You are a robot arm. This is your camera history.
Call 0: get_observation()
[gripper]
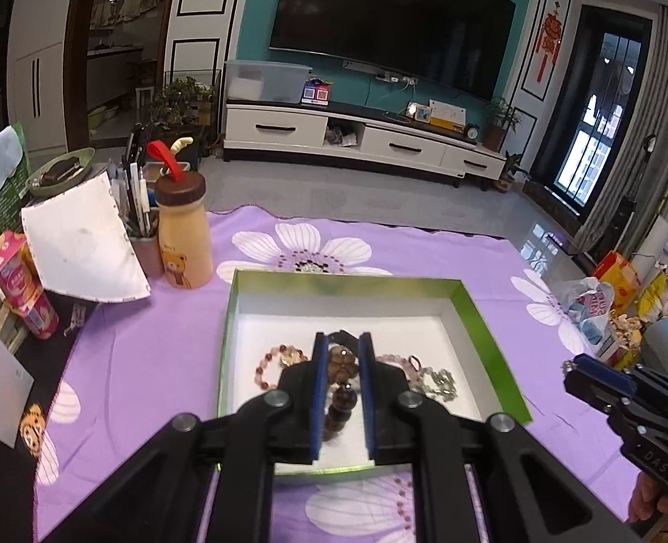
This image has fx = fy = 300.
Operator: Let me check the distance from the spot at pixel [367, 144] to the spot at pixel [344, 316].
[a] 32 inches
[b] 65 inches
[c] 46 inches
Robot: b
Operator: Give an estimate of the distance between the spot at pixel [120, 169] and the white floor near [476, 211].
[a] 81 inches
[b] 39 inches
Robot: a
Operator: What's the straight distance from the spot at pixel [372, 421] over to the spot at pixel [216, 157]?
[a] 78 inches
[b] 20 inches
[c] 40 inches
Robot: a
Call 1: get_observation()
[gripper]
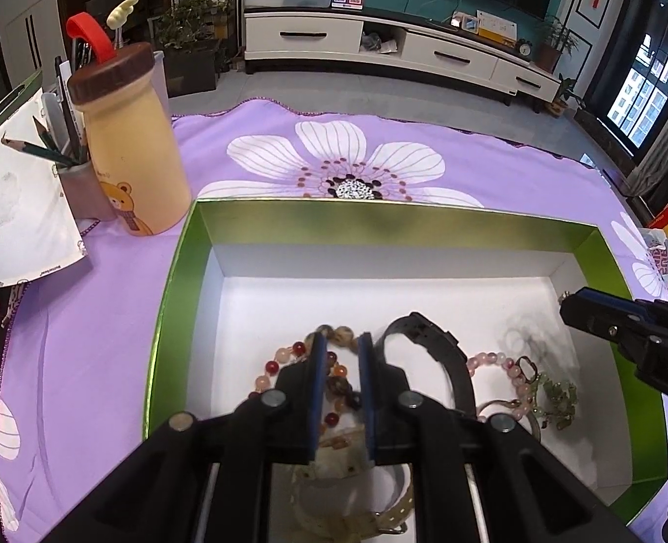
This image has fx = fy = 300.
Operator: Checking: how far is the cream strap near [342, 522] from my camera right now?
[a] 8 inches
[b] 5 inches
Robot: b
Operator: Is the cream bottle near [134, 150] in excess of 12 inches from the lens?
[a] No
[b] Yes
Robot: a
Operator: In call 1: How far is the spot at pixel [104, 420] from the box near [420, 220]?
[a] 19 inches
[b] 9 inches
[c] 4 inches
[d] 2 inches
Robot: b
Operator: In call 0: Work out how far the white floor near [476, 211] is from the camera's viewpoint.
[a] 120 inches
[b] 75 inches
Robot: b
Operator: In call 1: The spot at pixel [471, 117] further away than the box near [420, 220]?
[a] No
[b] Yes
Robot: b
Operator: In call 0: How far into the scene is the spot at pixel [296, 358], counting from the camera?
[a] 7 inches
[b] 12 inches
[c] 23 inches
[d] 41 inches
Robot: b
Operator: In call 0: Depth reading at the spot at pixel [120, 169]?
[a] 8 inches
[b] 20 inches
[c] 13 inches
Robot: c
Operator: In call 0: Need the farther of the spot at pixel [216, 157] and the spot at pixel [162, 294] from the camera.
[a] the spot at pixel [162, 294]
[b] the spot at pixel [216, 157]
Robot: b
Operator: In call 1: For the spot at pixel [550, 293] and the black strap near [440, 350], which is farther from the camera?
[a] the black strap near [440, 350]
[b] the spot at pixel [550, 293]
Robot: b
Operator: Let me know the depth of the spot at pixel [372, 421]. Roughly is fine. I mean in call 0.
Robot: 3 inches
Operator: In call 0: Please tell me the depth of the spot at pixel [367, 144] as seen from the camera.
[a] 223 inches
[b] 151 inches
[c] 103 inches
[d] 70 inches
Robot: d
